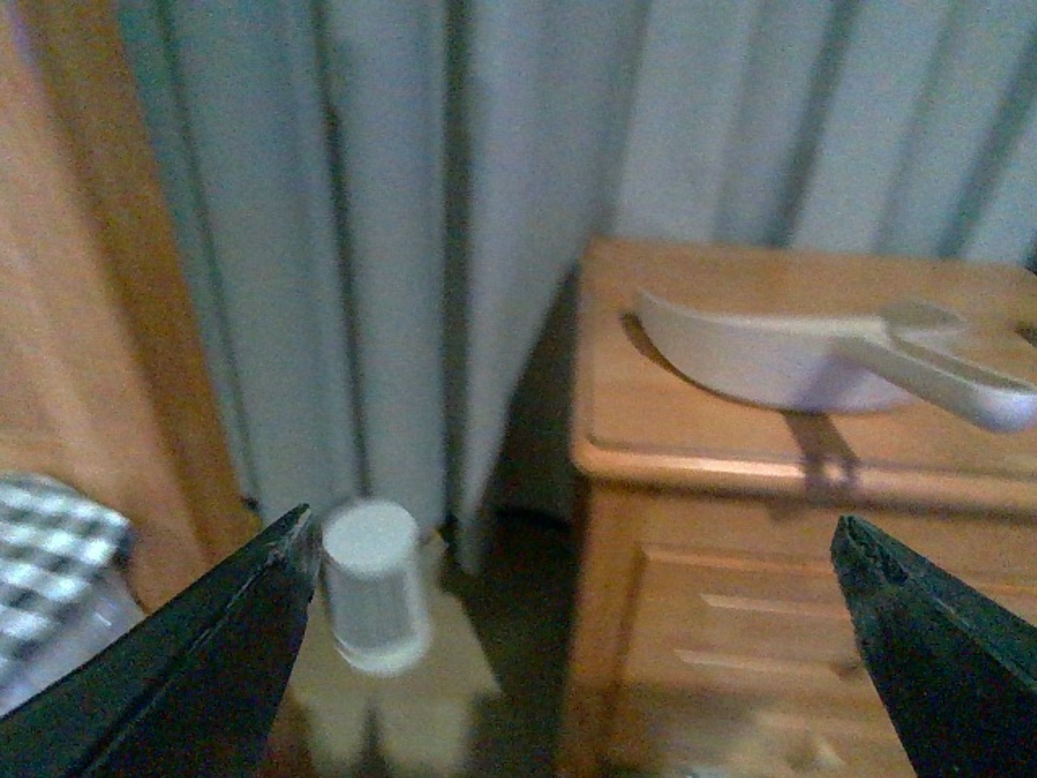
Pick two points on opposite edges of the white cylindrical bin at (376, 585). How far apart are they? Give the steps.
Physical size ≈ 22.3 cm
Edges: (360, 499), (394, 674)
Apparent size = sqrt((394 - 360)^2 + (674 - 499)^2) = 178 px
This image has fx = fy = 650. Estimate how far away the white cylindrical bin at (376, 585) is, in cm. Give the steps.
Distance from the camera = focal length * physical size / apparent size = 650 * 22.3 / 178 = 81.4 cm
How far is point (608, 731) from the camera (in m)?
0.555
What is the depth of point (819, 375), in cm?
41.7
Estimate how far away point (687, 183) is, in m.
0.676
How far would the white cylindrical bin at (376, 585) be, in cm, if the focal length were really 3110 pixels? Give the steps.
Distance from the camera = focal length * physical size / apparent size = 3110 * 22.3 / 178 = 389.6 cm
